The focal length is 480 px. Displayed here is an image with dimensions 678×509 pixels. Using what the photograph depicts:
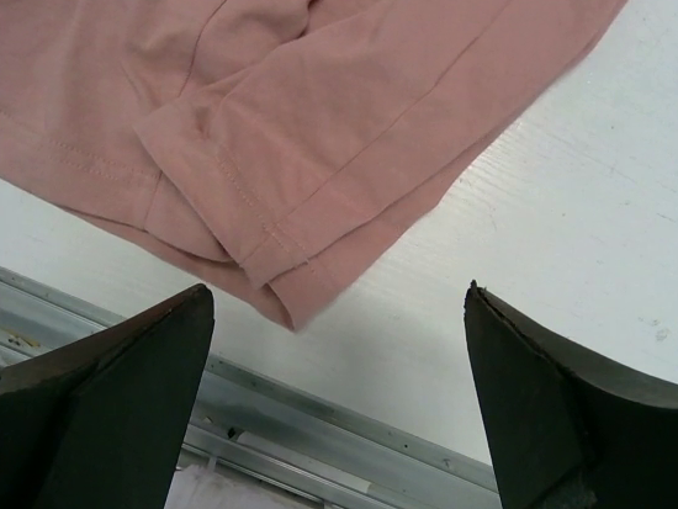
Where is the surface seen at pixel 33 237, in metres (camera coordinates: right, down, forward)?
(-0.140, -0.008, 0.226)

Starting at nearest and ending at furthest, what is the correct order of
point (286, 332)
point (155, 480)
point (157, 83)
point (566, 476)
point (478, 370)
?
point (566, 476), point (155, 480), point (478, 370), point (157, 83), point (286, 332)

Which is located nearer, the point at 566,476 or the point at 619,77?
the point at 566,476

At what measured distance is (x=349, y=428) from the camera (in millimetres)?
245

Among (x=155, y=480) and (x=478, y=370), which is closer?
(x=155, y=480)

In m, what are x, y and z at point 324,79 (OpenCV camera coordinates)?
(-0.006, -0.072, 0.198)

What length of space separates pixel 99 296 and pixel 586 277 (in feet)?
0.78

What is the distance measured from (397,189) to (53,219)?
0.519 ft

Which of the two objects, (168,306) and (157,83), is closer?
(168,306)

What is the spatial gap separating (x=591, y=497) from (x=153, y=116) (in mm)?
204

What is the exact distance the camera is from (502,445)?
11.1 centimetres

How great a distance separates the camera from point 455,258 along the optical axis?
0.771ft

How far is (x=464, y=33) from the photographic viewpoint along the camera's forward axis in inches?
7.91

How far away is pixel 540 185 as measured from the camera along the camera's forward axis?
23.3cm

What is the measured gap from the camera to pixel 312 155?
0.21 meters

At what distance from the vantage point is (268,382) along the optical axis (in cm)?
23.9

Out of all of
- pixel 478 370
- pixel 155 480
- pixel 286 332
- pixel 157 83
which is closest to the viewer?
pixel 155 480

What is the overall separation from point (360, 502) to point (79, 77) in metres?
0.25

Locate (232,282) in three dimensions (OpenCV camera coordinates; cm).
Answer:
(-5.0, 1.3, 23.0)

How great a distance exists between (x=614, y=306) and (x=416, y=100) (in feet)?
0.49

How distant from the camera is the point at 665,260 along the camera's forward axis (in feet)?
0.79

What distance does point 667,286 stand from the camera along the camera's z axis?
24.2 centimetres

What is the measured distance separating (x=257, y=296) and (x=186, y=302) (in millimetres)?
103
